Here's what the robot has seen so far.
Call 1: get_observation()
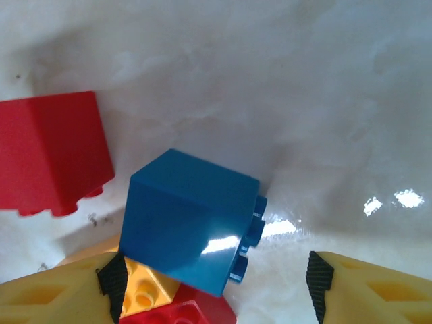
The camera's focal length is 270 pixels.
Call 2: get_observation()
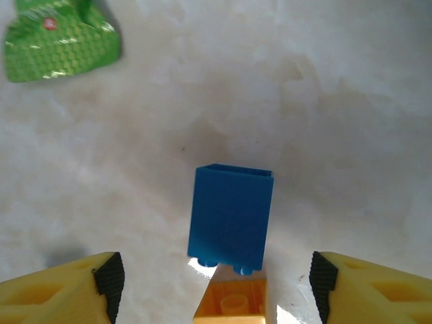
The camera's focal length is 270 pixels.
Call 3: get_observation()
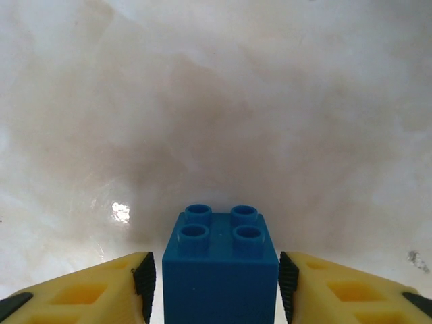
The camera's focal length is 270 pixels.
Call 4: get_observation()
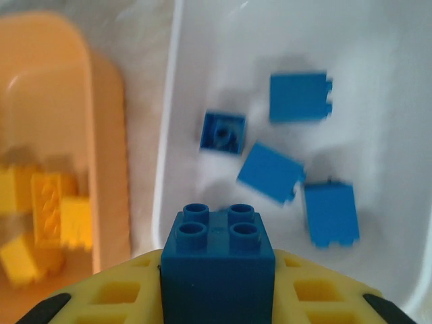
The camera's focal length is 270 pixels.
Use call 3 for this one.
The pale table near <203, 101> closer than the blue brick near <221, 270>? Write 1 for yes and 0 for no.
0

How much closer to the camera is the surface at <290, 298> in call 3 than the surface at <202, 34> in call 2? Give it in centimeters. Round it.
5 cm

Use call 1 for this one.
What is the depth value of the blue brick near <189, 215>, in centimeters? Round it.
8 cm

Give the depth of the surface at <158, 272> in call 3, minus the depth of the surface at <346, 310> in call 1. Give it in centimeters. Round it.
4 cm

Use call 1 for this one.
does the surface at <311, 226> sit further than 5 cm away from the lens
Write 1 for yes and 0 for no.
1

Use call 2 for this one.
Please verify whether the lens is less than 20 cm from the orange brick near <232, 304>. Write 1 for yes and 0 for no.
1

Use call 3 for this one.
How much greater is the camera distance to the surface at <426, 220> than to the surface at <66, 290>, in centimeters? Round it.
3 cm

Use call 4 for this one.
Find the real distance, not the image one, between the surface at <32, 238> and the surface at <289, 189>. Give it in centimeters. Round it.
24 cm

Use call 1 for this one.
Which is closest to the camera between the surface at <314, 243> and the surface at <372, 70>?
the surface at <372, 70>

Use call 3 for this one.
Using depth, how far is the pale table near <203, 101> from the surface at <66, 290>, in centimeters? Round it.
7 cm

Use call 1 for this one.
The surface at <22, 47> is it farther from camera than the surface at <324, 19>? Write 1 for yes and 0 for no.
1

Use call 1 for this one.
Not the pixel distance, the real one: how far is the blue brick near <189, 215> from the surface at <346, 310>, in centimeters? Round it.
5 cm

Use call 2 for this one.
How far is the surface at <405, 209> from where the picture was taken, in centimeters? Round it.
12 cm

